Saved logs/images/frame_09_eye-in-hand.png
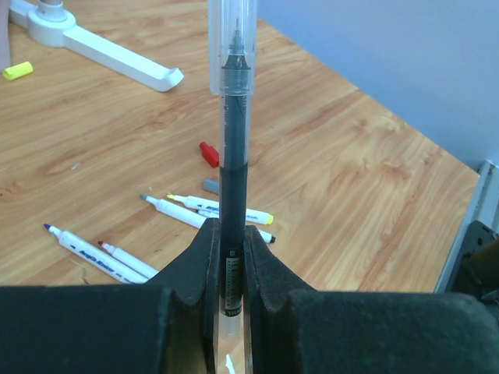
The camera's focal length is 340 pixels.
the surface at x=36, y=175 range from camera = 30cm
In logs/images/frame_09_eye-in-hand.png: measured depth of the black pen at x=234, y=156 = 11cm
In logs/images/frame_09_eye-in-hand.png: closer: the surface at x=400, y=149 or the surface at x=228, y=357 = The surface at x=228, y=357
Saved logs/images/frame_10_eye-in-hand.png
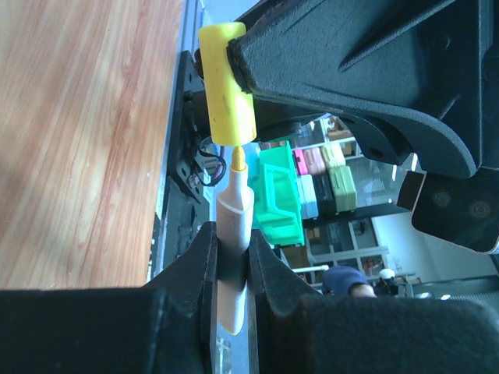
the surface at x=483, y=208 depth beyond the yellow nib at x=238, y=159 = 8cm
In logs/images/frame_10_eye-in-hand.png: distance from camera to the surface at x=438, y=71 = 12cm
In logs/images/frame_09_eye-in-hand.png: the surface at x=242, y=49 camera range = 10cm
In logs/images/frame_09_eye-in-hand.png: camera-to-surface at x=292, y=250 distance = 35cm
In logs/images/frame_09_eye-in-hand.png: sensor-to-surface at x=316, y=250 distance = 36cm
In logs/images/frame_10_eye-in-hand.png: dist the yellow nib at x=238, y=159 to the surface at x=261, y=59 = 3cm
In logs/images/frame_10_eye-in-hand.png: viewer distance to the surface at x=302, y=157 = 420cm
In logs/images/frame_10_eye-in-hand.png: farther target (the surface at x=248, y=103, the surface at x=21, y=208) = The surface at x=21, y=208
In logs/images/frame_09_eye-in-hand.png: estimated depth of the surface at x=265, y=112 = 50cm
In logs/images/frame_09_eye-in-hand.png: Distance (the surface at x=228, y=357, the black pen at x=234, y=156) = 21cm
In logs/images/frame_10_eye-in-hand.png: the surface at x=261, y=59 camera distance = 8cm
